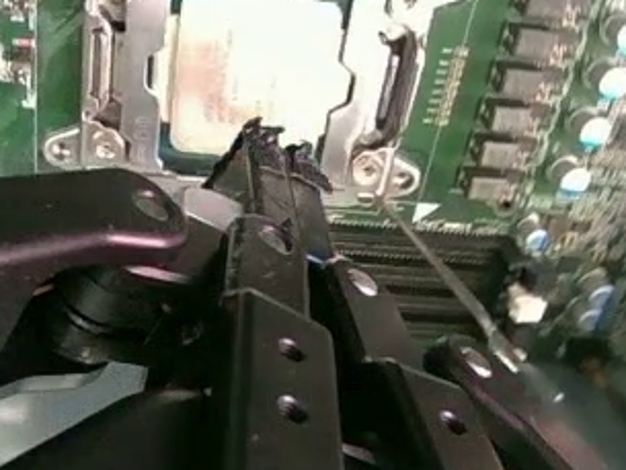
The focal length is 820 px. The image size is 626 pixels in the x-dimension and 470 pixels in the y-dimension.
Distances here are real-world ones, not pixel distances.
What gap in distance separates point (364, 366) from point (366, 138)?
0.122 meters

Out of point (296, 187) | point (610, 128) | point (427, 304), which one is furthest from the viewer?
point (427, 304)

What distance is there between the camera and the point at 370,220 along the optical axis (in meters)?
0.237

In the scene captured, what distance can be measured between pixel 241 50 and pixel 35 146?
62 millimetres

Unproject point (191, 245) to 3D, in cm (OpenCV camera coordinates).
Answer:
(-1.8, 0.1, 11.8)

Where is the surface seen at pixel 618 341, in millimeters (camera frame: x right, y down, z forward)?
(98, 34, 276)

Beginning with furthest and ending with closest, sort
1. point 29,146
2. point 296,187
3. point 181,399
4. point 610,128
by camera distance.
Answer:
point 610,128 → point 29,146 → point 296,187 → point 181,399

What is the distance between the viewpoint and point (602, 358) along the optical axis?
0.279 meters

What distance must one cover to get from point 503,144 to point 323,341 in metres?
0.138

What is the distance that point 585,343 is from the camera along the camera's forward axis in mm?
275

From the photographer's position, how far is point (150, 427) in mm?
79

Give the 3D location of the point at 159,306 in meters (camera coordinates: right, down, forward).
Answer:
(-0.021, 0.010, 0.110)

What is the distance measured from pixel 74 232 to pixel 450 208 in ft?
0.520

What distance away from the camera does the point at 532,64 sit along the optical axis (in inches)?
8.45

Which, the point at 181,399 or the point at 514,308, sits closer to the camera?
the point at 181,399

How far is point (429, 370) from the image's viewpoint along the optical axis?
0.120 meters

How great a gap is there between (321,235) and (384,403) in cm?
4.5

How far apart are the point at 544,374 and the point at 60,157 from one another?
168 mm

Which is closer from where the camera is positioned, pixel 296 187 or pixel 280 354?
pixel 280 354

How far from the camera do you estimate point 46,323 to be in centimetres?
10.3

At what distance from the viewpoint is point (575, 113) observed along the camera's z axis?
0.737ft

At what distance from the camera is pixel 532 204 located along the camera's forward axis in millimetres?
241

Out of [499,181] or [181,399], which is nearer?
[181,399]
